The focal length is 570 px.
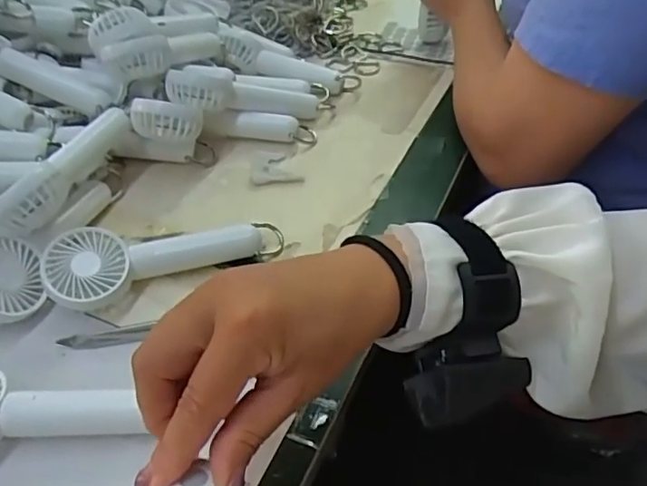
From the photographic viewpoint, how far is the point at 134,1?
2.211 ft

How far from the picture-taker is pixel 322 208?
471 mm

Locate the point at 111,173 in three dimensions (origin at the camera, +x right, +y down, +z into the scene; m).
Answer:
(-0.180, -0.059, 0.487)

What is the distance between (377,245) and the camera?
0.284 metres

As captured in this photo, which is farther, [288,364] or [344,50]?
[344,50]

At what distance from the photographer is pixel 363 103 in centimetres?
59.1

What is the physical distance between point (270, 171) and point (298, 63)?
16.7 centimetres

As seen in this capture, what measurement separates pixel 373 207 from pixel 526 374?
203mm

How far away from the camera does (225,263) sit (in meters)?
0.429

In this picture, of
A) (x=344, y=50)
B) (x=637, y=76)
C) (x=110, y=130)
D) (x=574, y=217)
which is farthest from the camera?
(x=344, y=50)

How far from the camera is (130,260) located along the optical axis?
397 millimetres

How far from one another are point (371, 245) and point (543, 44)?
8.68 inches

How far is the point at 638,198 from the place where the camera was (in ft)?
1.545

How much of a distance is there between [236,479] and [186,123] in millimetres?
317

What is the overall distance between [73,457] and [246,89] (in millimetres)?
352

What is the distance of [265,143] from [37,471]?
329 mm

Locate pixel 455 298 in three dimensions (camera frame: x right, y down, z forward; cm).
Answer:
(6.5, 2.7, 28.0)

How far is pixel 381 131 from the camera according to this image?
1.818 feet

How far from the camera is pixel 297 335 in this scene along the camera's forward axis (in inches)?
9.38

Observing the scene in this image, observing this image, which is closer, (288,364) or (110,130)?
(288,364)

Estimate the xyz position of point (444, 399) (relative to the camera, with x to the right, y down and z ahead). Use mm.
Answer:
(60, 77, 283)

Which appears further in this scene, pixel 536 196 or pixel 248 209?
pixel 248 209

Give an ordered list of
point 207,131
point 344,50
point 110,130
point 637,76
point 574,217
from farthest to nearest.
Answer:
point 344,50, point 207,131, point 110,130, point 637,76, point 574,217
